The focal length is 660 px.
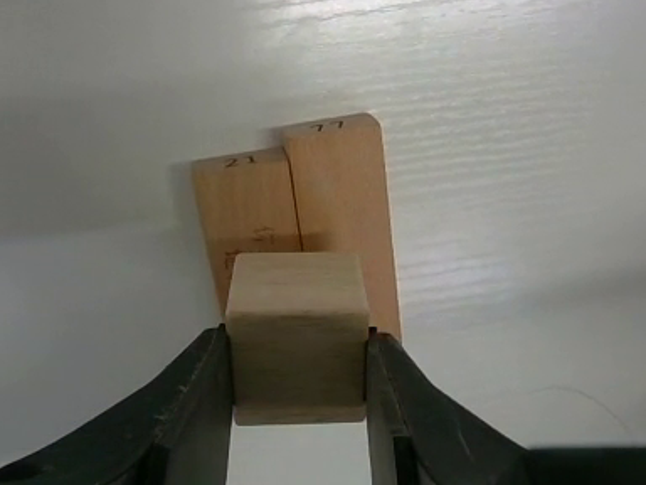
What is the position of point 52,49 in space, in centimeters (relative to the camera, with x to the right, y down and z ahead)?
(-6.5, -4.6, 16.0)

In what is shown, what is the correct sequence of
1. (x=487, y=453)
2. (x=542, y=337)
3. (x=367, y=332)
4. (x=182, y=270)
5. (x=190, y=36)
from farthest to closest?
(x=542, y=337), (x=182, y=270), (x=190, y=36), (x=367, y=332), (x=487, y=453)

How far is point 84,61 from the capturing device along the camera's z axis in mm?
162

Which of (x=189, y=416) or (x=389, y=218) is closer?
(x=189, y=416)

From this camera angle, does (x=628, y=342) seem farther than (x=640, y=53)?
Yes

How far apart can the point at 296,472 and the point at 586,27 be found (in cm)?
16.2

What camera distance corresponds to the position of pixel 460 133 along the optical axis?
18.3 cm

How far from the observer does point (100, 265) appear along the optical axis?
0.182 m

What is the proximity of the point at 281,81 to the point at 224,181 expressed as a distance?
3.0cm

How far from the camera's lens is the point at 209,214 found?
0.167 m

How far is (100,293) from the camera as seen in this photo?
0.607 feet

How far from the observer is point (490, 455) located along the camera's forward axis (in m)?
0.075

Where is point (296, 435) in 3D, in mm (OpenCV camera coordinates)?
(-9, 63, 214)

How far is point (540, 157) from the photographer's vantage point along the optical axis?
190mm

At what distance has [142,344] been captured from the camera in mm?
193

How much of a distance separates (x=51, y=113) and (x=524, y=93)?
125 mm

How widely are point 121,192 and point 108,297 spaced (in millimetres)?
31

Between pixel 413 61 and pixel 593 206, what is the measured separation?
2.86 inches

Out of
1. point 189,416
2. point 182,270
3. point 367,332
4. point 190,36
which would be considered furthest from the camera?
point 182,270

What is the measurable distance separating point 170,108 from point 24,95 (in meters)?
0.035

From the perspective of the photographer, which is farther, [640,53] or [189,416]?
[640,53]

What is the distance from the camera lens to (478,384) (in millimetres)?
217

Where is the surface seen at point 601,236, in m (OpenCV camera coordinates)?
(0.086, -0.002, 0.203)
